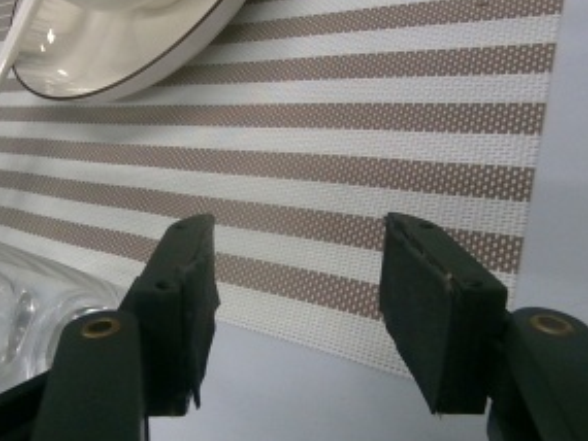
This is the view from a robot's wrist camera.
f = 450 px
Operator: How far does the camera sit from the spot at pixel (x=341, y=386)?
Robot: around 14.6 centimeters
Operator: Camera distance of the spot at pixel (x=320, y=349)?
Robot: around 15.2 centimeters
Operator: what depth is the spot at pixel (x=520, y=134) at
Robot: around 14.8 centimeters
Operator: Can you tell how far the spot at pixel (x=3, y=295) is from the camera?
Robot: around 19.3 centimeters
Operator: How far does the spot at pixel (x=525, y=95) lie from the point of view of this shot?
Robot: around 15.2 centimeters
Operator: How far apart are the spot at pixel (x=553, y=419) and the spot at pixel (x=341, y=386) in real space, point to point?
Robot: around 9.7 centimeters
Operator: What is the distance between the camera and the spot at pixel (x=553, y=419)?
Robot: around 5.5 centimeters
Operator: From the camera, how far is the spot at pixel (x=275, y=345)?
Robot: around 15.9 centimeters
